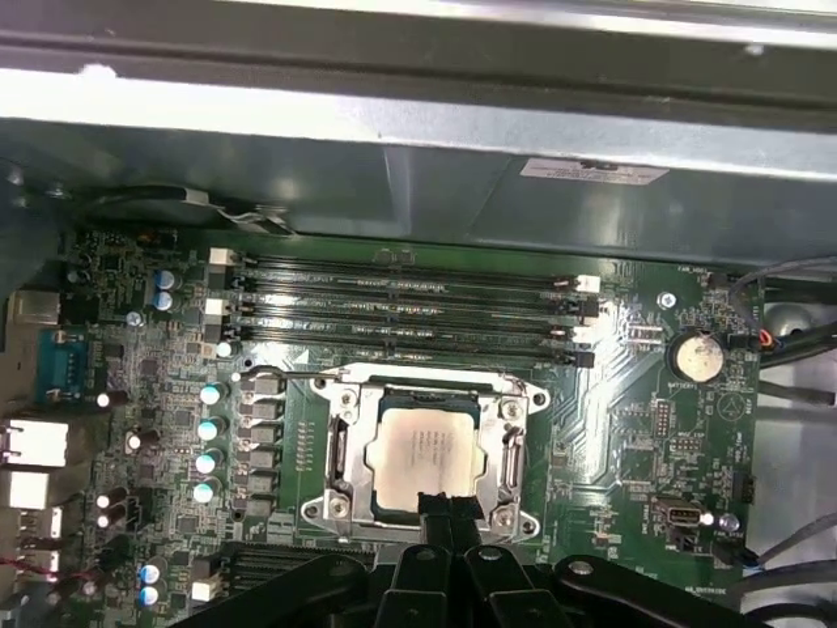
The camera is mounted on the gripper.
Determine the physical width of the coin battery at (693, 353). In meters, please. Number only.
0.023
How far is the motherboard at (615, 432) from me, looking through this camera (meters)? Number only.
0.226
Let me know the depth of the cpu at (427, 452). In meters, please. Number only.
0.217
